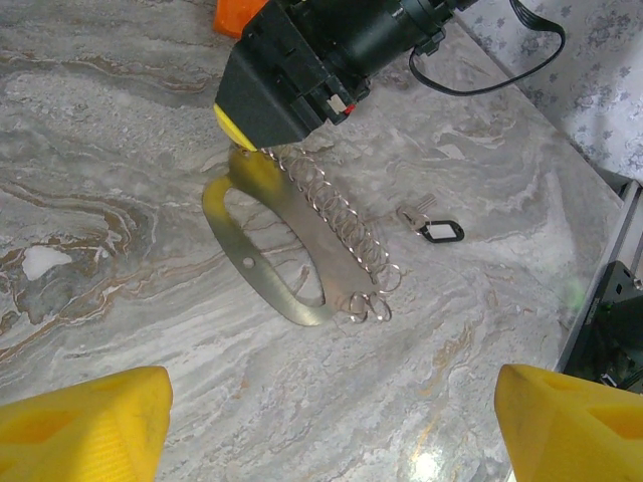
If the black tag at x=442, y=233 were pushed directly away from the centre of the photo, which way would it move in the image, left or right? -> right
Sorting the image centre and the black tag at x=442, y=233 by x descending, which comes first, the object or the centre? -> the object
